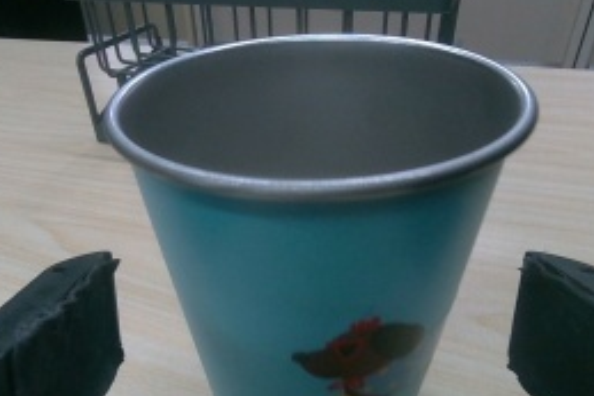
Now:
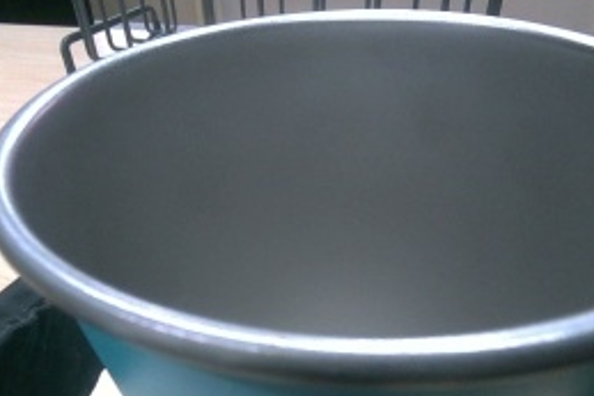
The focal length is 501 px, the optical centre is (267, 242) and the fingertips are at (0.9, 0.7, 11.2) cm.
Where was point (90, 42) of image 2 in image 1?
[102, 55]
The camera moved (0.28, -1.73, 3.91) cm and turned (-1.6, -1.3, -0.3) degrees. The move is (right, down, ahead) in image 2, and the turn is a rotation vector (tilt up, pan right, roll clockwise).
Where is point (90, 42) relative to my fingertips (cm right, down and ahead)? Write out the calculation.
In image 1: (102, 55)
Lens distortion: small
Without the rotation = (102, 55) rotated by (1.6, 1.3, 0.3) degrees = (114, 39)
Disparity in x = 114 - 90 = 24 px
Pixels from centre = 114 - 267 = -153 px
Depth = (focal length * move right - pixels from centre * move ahead) / disparity = (501 * 0.28 - (-153) * 3.91) / 24 = (140.28 - (-598.23)) / 24 = 738.51 / 24 = 30.8 cm
Right of the camera ≈ -11.0 cm
Down from the camera ≈ -12.4 cm
Offset = (right, down, depth) - fingertips = (-11.0, -12.4, 30.8) - (0.9, 0.7, 11.2) = (-11.9, -13.1, 19.6) cm
Would the fingertips close on that exact spot? no
